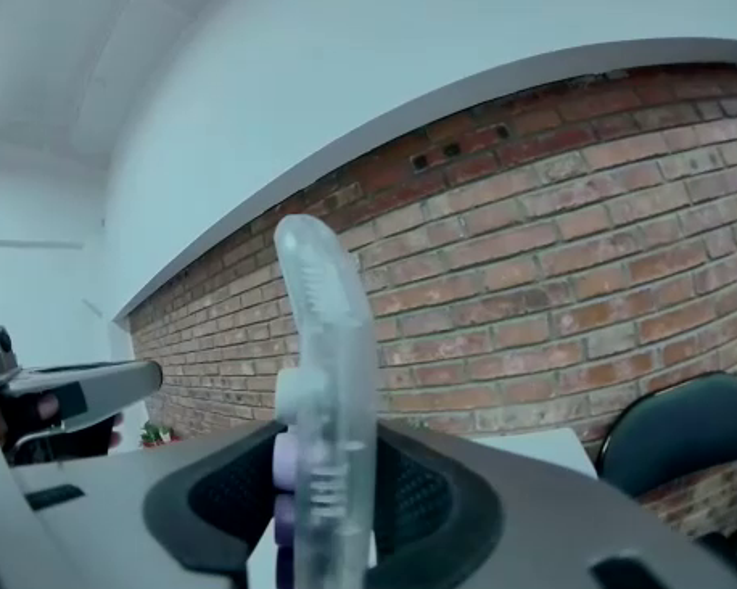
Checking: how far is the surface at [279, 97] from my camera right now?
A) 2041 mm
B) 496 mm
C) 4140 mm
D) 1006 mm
B)
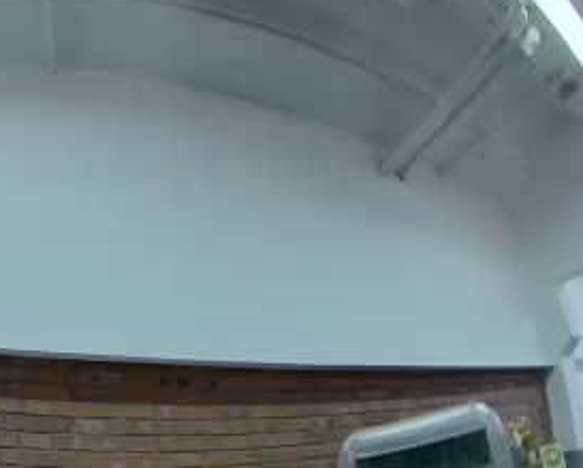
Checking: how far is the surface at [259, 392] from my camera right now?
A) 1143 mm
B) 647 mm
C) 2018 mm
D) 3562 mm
A)
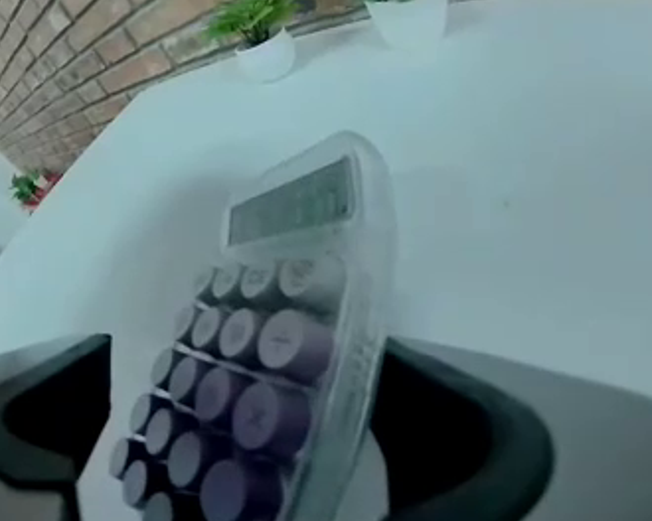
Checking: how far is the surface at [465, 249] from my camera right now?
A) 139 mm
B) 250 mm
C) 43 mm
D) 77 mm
A)
